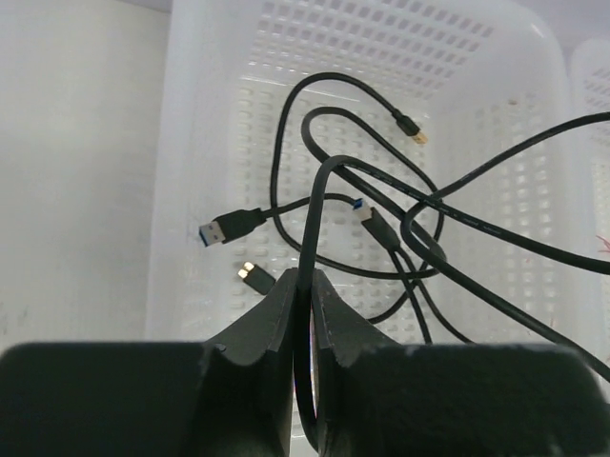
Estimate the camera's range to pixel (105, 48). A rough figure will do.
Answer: Approx. 26 centimetres
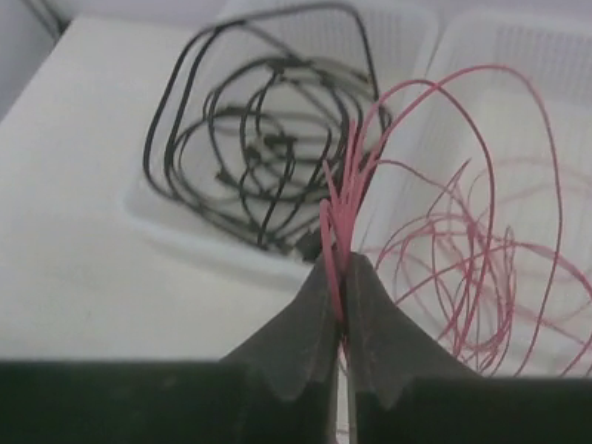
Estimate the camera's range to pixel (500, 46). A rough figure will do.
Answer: Approx. 64 centimetres
